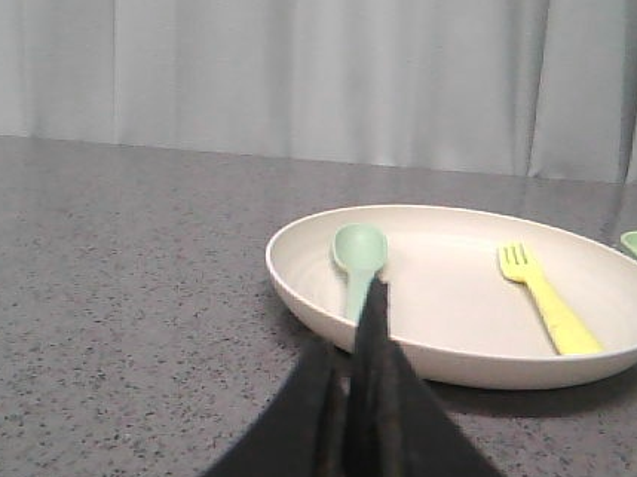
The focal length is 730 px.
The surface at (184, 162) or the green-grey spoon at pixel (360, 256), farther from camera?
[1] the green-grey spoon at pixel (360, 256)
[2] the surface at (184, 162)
[2] the surface at (184, 162)
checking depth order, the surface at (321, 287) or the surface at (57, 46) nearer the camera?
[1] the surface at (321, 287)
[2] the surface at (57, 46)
[1] the surface at (321, 287)
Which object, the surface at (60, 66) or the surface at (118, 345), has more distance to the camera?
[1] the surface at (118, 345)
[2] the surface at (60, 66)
[2] the surface at (60, 66)
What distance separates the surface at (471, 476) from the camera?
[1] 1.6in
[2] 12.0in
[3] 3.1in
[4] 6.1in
[3] 3.1in
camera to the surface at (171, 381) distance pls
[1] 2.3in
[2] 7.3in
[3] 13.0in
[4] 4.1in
[3] 13.0in
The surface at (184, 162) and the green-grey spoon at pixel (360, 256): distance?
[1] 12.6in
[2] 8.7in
[1] 12.6in
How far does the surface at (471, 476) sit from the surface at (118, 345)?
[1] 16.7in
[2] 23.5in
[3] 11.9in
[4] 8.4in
[3] 11.9in
